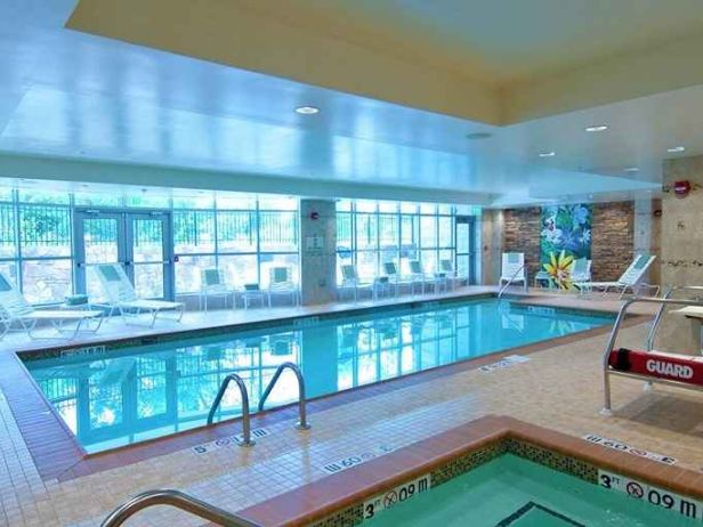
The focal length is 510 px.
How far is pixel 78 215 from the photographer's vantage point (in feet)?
30.1

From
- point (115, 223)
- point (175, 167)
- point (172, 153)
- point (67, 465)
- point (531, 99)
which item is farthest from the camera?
point (115, 223)

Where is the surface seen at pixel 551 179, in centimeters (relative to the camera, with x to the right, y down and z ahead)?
(364, -153, 944)

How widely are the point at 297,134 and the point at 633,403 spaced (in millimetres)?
3809

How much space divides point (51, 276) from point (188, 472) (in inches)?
296

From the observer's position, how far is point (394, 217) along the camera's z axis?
46.0ft

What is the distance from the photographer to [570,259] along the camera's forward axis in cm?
1431

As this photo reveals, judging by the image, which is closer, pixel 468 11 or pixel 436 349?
pixel 468 11

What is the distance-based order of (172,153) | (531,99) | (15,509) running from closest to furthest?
(15,509), (531,99), (172,153)

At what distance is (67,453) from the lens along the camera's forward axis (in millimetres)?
3206

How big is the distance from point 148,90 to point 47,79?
0.55 m

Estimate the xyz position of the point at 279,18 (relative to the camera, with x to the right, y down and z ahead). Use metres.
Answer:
(-0.41, -1.37, 2.86)

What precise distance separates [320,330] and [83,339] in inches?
148

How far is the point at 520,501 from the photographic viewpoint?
10.0 ft

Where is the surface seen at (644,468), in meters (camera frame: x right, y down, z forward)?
(1.64, 1.15, 2.92)

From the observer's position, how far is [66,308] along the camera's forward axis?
331 inches

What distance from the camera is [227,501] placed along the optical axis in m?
2.57

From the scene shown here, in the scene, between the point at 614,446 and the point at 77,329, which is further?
the point at 77,329

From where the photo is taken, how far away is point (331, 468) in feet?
9.66

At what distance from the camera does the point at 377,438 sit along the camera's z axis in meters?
3.41

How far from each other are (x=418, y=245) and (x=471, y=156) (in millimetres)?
8400

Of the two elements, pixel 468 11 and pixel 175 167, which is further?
pixel 175 167

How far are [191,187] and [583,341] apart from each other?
237 inches
